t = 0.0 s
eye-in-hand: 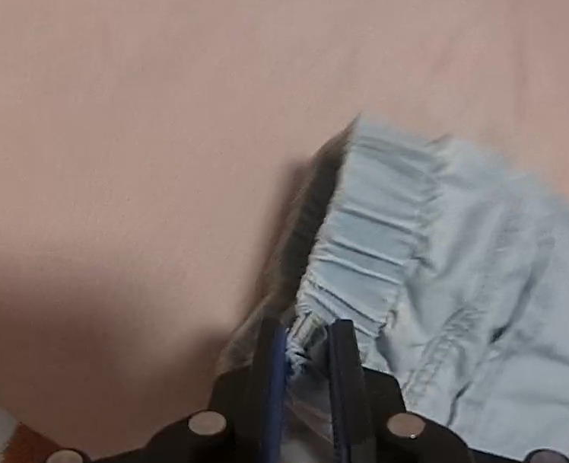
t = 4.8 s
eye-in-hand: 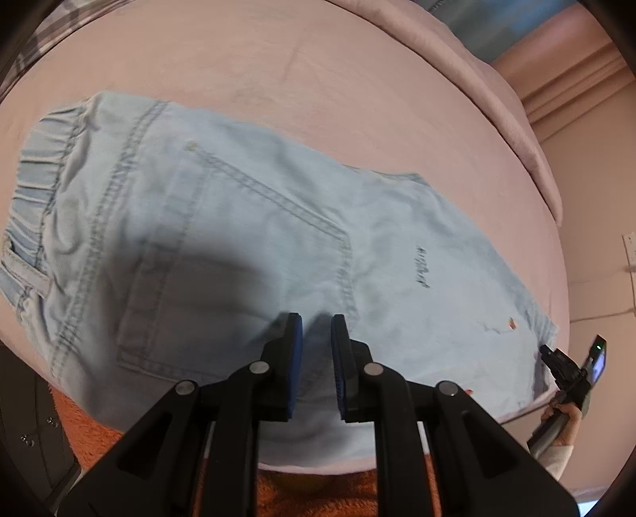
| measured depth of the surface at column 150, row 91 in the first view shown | 7.8 inches |
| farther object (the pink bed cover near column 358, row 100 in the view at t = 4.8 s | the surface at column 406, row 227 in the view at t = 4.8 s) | the pink bed cover near column 358, row 100 in the view at t = 4.8 s |
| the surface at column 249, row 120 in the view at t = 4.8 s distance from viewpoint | 5.7 inches |
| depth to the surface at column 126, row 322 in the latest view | 3.2 inches |
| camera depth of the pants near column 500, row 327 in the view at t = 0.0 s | 7.5 inches |
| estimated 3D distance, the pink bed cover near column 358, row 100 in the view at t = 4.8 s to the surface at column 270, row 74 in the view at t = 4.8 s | 3.6 inches |
